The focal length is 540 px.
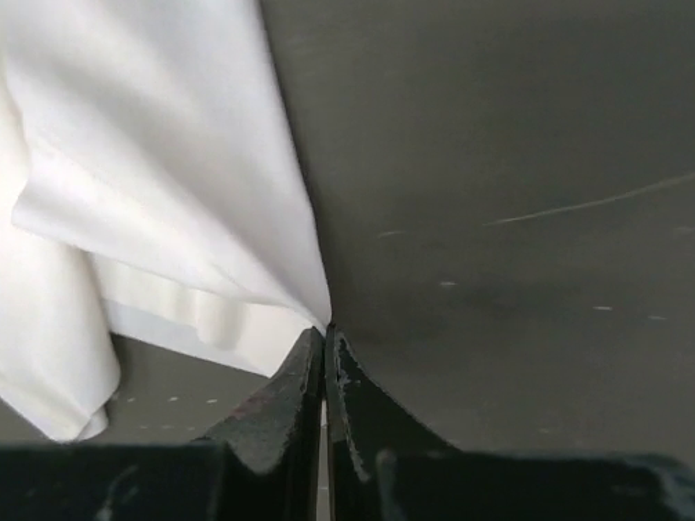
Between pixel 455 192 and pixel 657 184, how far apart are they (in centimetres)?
5.6

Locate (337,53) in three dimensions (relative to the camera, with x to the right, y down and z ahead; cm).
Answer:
(-0.3, -5.6, 14.7)

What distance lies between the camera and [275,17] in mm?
145

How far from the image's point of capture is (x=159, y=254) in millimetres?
157

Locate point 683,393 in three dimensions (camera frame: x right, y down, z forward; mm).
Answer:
(107, 42, 172)

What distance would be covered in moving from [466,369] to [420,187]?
0.062 metres

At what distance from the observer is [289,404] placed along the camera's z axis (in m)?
0.091

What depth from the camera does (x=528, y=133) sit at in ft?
0.492

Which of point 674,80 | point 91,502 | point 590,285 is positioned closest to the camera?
point 91,502

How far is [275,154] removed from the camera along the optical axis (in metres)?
0.152

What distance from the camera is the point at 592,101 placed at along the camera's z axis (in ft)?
0.479

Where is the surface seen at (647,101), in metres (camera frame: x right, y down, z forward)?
(0.080, -0.042, 0.145)

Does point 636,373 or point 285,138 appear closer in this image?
point 285,138

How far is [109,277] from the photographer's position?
17.3 centimetres

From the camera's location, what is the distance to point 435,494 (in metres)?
0.032

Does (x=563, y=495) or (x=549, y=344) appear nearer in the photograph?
(x=563, y=495)

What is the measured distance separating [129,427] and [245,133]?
0.390ft

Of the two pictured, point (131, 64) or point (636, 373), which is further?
point (636, 373)

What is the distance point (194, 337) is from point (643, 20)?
0.158m

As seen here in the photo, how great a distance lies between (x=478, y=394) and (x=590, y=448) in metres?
0.043

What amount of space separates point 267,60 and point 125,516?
134 millimetres

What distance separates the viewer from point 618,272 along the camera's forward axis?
161 mm

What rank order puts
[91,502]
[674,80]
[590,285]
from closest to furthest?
[91,502]
[674,80]
[590,285]
